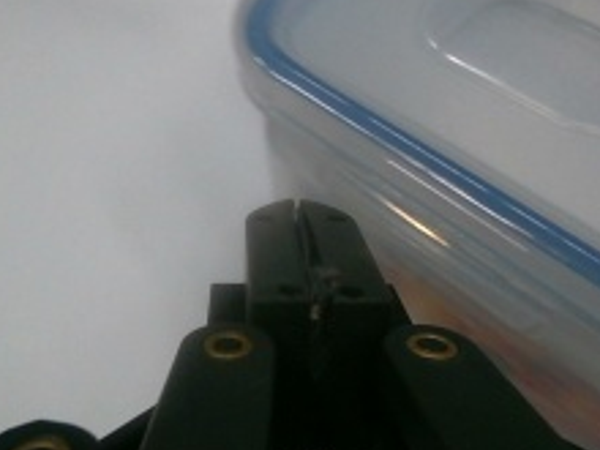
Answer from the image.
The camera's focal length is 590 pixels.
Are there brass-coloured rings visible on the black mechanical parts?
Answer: Yes, there are.
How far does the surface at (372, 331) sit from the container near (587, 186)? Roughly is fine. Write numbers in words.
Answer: Eleven centimetres.
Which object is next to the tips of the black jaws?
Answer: A clear plastic container with a blue band around its lid is next to the jaws.
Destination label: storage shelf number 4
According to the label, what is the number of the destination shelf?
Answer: The destination is shelf number 4.
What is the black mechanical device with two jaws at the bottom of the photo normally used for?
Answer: It is normally used for grasping and holding objects.
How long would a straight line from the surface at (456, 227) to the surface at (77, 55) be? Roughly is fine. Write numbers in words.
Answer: Thirteen centimetres.
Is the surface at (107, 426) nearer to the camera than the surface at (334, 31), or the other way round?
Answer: The surface at (107, 426).
